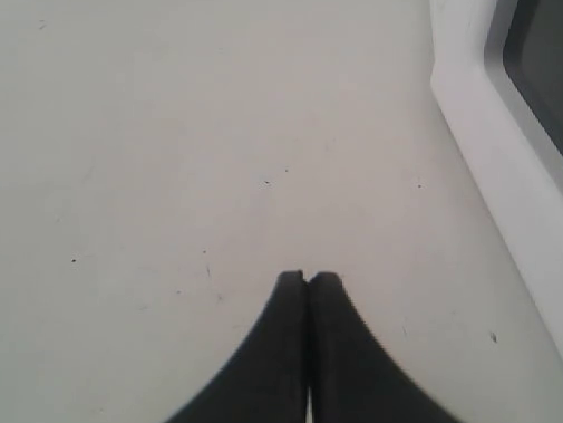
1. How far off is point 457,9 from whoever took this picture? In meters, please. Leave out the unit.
0.318
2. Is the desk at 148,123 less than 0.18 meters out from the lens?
no
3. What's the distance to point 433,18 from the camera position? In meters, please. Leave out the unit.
0.409
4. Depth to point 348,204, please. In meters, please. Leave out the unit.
0.316
